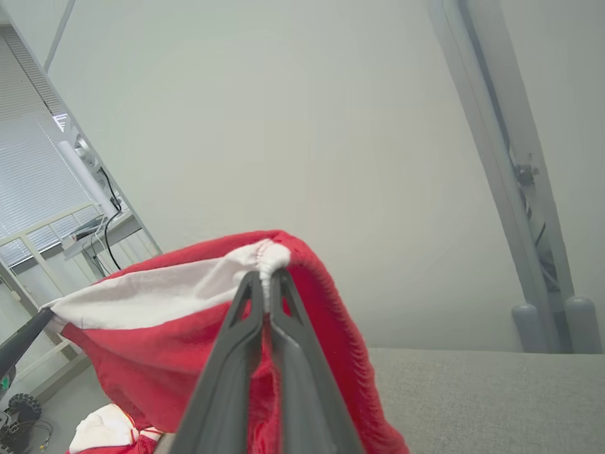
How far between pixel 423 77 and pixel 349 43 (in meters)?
0.104

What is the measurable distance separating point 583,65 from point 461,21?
13.4cm

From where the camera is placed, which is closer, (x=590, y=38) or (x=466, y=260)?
(x=590, y=38)

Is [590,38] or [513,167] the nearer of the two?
[590,38]

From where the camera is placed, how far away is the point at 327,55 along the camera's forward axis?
44.2cm

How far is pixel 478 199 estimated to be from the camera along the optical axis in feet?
1.465

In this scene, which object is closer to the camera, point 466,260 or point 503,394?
point 503,394

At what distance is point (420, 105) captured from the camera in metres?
0.419

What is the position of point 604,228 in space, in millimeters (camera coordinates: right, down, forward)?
(374, 3, 420)

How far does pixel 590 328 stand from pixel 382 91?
0.438 metres

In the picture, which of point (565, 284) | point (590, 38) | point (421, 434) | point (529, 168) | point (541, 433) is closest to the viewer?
point (541, 433)

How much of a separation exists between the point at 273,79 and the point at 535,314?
0.520 meters

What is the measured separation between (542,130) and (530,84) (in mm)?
56

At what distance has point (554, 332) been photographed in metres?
0.484

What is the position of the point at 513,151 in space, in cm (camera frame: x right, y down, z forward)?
(25.4, -9.1, 41.2)

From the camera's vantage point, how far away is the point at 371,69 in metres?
0.427

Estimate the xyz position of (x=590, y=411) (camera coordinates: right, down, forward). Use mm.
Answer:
(248, 159, 273)

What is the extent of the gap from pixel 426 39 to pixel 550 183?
0.230 meters

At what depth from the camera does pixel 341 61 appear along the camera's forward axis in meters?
0.438

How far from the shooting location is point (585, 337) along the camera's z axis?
46.4 centimetres

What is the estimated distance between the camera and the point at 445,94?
0.403 m

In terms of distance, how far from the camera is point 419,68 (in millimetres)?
403

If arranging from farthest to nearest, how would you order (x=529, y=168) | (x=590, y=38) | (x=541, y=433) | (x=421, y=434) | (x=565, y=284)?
(x=565, y=284), (x=529, y=168), (x=590, y=38), (x=421, y=434), (x=541, y=433)
